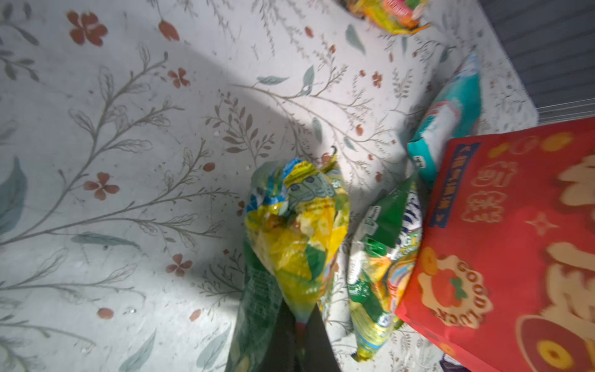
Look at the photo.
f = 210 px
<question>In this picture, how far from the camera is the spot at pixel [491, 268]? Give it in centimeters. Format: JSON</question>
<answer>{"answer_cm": 17.2}</answer>
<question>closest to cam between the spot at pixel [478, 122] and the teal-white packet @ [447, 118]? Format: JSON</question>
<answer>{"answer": "teal-white packet @ [447, 118]"}</answer>
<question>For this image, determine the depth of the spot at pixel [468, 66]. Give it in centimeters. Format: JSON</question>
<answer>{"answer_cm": 24.9}</answer>
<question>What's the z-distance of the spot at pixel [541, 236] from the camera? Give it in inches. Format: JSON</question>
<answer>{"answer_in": 6.1}</answer>
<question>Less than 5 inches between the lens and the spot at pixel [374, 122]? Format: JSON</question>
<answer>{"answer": false}</answer>
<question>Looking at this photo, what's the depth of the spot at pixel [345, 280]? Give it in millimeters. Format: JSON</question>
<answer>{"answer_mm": 218}</answer>
